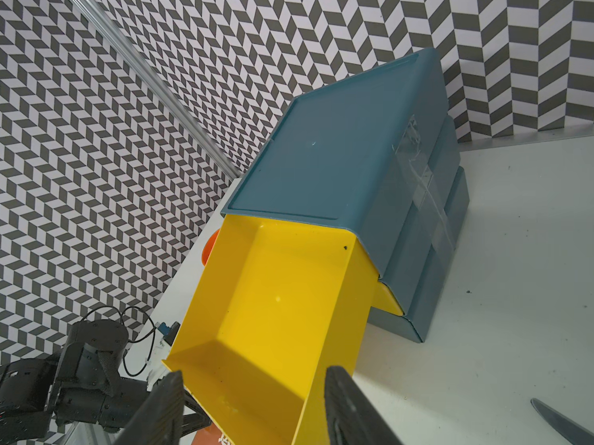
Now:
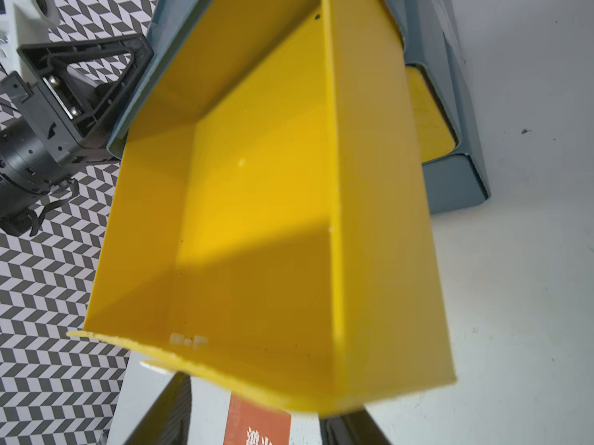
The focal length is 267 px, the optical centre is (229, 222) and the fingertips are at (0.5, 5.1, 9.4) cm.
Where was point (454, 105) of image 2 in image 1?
[413, 291]
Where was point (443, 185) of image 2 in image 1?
[398, 326]
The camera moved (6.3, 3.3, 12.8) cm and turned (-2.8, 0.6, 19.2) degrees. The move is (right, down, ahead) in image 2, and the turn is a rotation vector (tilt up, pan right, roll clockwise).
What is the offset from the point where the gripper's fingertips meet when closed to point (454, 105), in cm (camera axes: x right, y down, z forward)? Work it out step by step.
Match in image 1: (413, 291)
Lens distortion: small, but non-square pixels can throw off triangulation
Depth: about 14.8 cm
Right of the camera: about 12.5 cm
Down from the camera: about -6.1 cm
Offset = (right, down, depth) - fingertips = (12.5, -6.1, 14.8) - (0.5, 5.1, 9.4) = (12.0, -11.2, 5.4) cm
If I closed now, would that point be between the fingertips? no
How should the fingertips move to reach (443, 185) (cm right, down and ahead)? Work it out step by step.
Match in image 1: (398, 326)
Lens distortion: small, but non-square pixels can throw off triangulation
Depth: about 19.3 cm
Right of the camera: about 15.4 cm
Down from the camera: about -2.5 cm
Offset = (right, down, depth) - fingertips = (15.4, -2.5, 19.3) - (0.5, 5.1, 9.4) = (14.9, -7.6, 9.9) cm
If I closed now, would that point be between the fingertips? no
